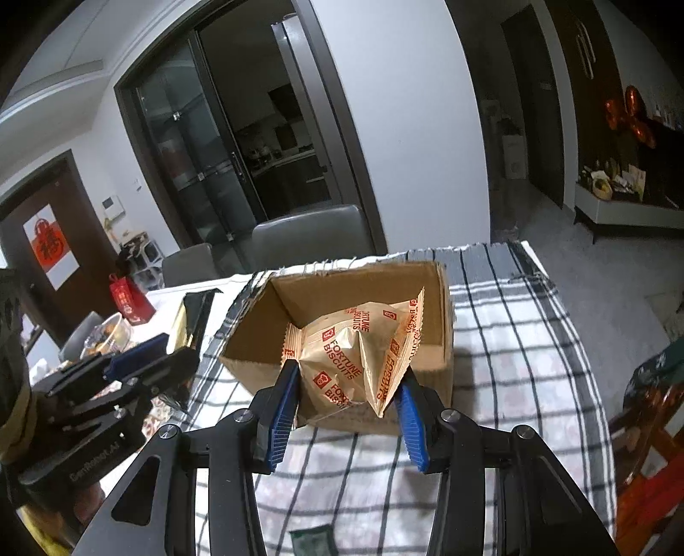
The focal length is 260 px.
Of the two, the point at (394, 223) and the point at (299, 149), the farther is the point at (299, 149).
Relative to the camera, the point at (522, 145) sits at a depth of 2.27 m.
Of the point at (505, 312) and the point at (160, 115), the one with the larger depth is the point at (160, 115).
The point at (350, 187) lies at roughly 1.43 m from the camera.
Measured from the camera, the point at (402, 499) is 0.22 m away.
